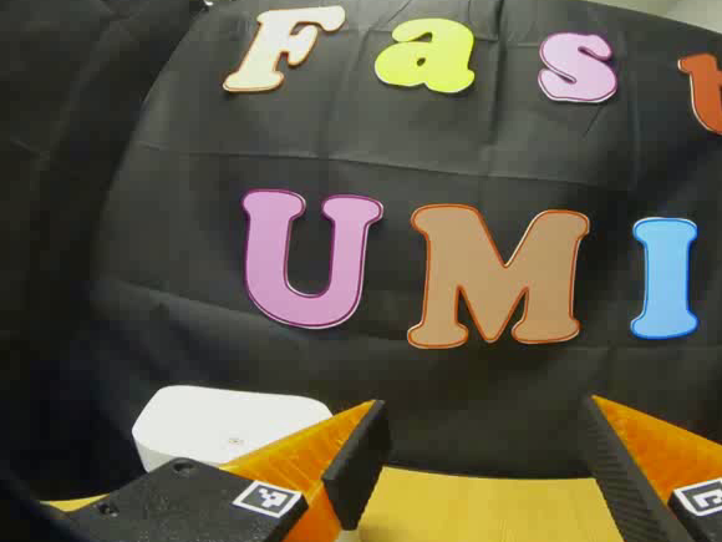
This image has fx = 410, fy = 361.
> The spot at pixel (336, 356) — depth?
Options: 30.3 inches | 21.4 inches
30.3 inches
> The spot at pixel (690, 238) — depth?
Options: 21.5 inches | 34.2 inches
21.5 inches
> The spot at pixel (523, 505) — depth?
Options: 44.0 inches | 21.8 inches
21.8 inches
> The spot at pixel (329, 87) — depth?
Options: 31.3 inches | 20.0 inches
31.3 inches
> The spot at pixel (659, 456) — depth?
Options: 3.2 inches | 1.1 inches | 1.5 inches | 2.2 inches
3.2 inches
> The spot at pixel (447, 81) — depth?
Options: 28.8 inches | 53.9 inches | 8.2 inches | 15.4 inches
28.8 inches
